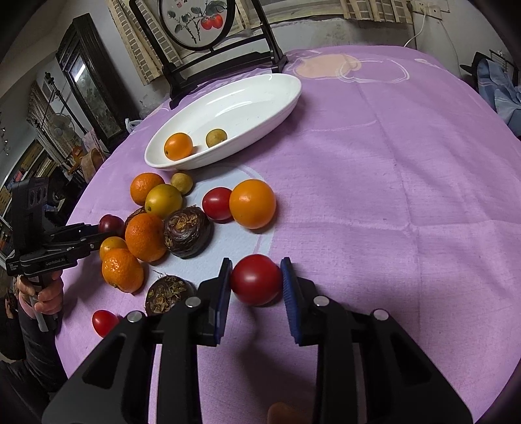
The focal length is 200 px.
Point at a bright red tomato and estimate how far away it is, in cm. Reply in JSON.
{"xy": [256, 280], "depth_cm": 10.6}
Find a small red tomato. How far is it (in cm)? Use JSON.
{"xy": [104, 322], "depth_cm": 11.9}
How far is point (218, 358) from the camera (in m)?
0.102
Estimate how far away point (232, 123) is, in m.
0.275
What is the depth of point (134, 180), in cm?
20.5
